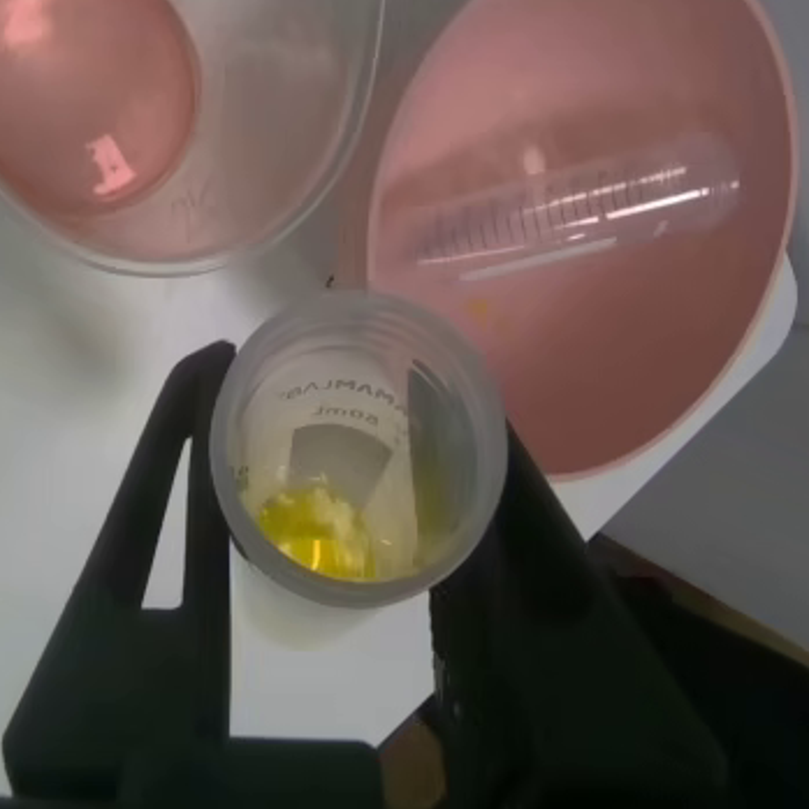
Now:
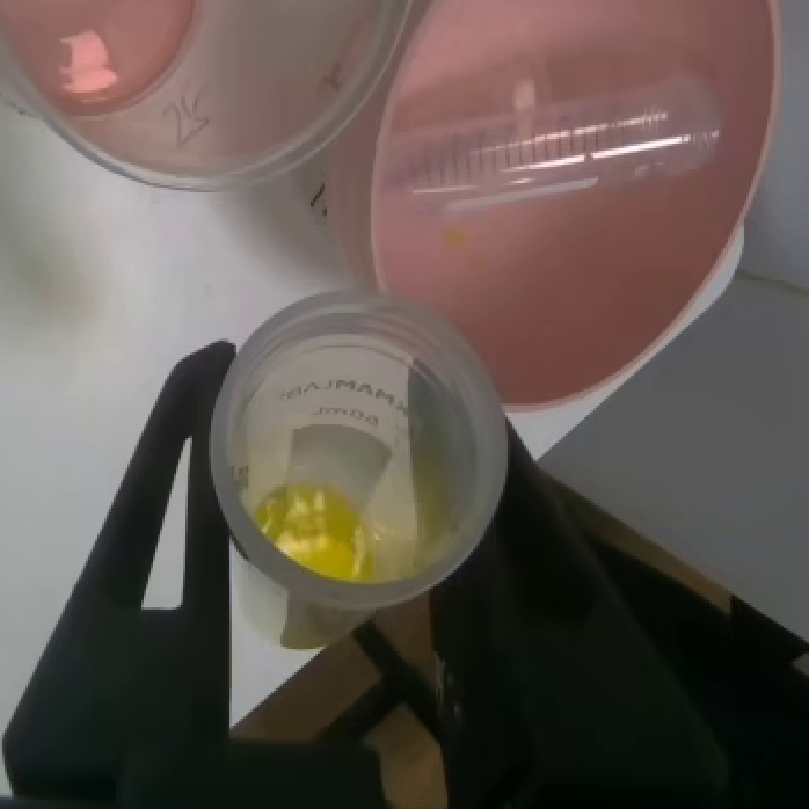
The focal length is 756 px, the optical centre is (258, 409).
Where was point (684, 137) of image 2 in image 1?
[703, 191]
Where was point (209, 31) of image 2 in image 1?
[213, 127]
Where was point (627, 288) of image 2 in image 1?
[661, 346]
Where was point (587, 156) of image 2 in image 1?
[602, 216]
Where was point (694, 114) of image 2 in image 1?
[711, 167]
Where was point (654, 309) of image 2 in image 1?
[692, 366]
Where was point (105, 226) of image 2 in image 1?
[121, 318]
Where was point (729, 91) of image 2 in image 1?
[744, 141]
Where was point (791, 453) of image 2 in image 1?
out of view
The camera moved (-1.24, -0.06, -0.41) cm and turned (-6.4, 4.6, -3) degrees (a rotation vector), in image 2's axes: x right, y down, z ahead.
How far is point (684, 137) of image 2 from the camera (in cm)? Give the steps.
In image 1: (703, 191)
Lens distortion: small
Without the rotation = (703, 191) rotated by (6.4, -4.6, 3) degrees = (652, 130)
Shift in x = 652 - 684 = -32 px
Pixels from centre = 652 - 258 = 394 px
Depth = (focal length * move right - pixels from centre * move ahead) / shift = (756 * (-1.24) - 394 * (-0.41)) / (-32) = (-937.44 - (-161.54)) / (-32) = -775.9 / (-32) = 24.2 cm
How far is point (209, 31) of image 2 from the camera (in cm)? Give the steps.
In image 1: (213, 127)
Lens distortion: small
Without the rotation = (213, 127) rotated by (6.4, -4.6, 3) degrees = (166, 20)
Shift in x = 166 - 209 = -43 px
Pixels from centre = 166 - 258 = -92 px
Depth = (focal length * move right - pixels from centre * move ahead) / shift = (756 * (-1.24) - (-92) * (-0.41)) / (-43) = (-937.44 - 37.72) / (-43) = -975.16 / (-43) = 22.7 cm
